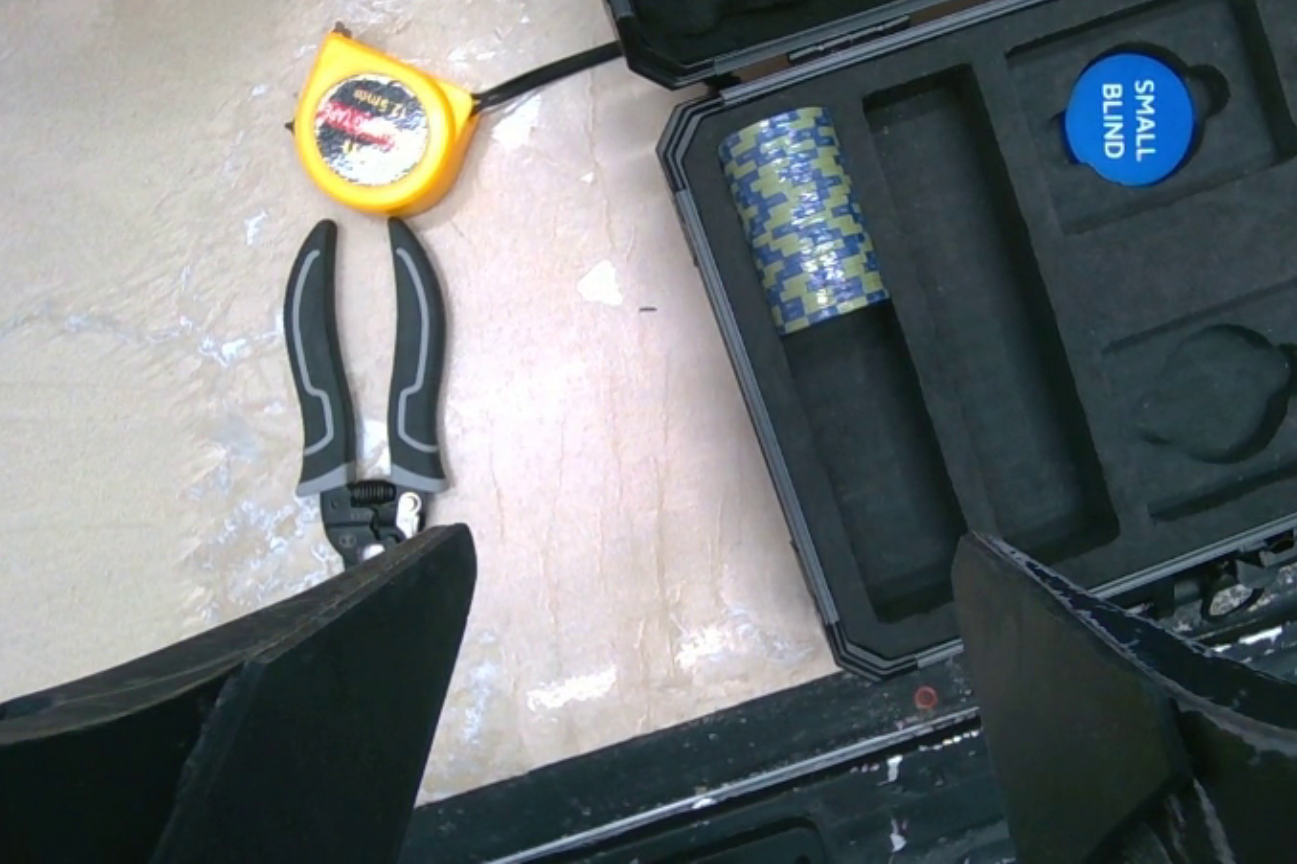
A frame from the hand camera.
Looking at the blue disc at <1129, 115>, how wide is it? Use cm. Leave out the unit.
4.7
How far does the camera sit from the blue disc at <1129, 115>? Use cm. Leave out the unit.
30.1
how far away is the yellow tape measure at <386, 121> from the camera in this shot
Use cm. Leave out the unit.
29.8
